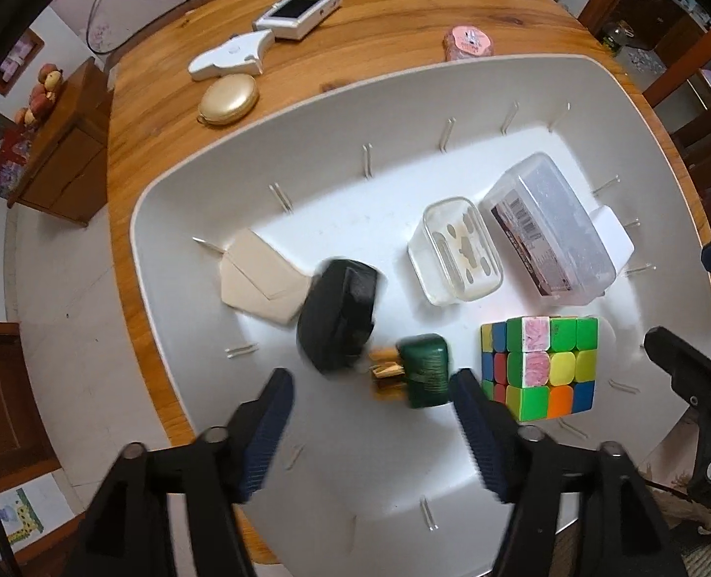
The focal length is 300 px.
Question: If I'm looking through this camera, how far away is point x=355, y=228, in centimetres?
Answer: around 18.8 cm

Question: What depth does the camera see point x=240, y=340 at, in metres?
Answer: around 0.173 m

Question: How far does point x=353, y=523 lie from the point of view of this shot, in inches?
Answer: around 6.4 in

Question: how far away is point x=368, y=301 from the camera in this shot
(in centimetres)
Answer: around 15.9 cm

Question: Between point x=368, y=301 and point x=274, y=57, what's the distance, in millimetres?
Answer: around 239 mm

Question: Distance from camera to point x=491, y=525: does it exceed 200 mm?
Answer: no

